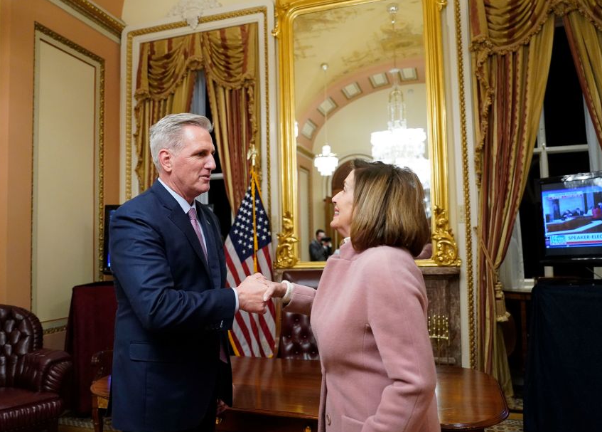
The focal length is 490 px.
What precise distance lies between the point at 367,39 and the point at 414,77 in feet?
2.02

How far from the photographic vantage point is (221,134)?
4947 millimetres

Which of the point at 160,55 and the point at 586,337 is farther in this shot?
the point at 160,55

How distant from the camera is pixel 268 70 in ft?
15.9

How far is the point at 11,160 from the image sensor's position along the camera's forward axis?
4.04m

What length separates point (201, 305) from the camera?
1.64 meters

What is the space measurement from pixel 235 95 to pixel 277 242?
1540 millimetres

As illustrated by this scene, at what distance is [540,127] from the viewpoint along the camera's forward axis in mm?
4651

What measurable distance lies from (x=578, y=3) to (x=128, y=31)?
437cm

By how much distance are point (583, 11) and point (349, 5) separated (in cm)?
198

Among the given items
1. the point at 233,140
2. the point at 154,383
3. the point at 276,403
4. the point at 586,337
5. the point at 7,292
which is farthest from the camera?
the point at 233,140

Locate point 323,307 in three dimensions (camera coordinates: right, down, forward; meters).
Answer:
(0.07, 0.26, 1.43)

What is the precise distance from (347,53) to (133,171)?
2.54m

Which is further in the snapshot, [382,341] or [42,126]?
[42,126]

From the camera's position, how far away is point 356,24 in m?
4.68

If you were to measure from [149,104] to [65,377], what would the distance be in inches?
115

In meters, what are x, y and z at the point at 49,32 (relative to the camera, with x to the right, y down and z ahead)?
(-2.28, -1.66, 4.46)

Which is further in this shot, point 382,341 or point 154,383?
point 154,383

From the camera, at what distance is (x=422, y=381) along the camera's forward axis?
116cm

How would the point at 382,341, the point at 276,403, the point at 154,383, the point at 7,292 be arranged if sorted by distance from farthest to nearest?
the point at 7,292
the point at 276,403
the point at 154,383
the point at 382,341

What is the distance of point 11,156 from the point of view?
4034mm

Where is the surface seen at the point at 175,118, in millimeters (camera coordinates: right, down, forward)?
(-503, -390, 1973)

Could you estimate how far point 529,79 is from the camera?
4085 mm
